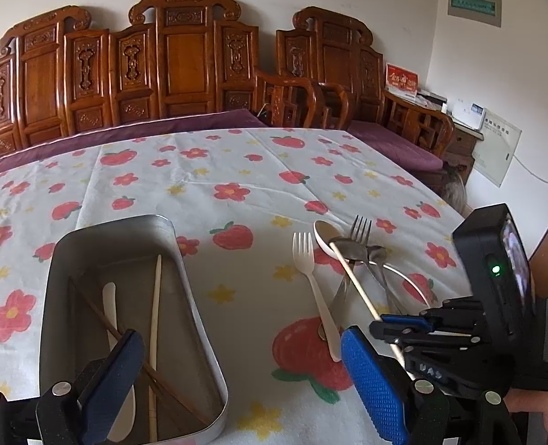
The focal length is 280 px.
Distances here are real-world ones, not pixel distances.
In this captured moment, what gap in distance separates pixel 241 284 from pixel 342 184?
0.299 m

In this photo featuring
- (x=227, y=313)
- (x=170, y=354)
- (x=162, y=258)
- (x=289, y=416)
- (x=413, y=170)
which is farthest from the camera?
(x=413, y=170)

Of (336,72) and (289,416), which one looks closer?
(289,416)

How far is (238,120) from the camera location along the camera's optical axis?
3.583 ft

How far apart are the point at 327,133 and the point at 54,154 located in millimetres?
961

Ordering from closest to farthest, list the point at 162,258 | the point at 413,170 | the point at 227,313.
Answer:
the point at 227,313
the point at 162,258
the point at 413,170

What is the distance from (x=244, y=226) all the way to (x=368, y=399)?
28.3 centimetres

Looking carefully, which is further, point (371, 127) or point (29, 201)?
point (371, 127)

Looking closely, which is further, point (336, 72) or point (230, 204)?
point (336, 72)

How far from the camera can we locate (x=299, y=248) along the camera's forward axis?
0.326 metres

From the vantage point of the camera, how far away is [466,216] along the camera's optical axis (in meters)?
1.586

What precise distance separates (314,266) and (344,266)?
3.5 cm

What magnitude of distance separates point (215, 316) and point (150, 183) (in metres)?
0.275

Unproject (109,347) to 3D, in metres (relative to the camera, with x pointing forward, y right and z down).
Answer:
(0.186, -0.139, 0.104)

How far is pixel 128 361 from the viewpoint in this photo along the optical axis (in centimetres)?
8.3

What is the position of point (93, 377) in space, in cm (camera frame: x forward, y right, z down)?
(6.3, -5.7, 4.8)

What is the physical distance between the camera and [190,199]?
38.3 centimetres

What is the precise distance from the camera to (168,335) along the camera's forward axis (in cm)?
20.9

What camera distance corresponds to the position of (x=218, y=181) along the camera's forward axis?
1.429 ft

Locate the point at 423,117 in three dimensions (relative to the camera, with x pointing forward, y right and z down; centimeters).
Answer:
(126.5, 81.8, -58.9)

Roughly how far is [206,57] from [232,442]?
1.357 m

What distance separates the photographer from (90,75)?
0.908 m

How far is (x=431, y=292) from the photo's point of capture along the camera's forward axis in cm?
29.6
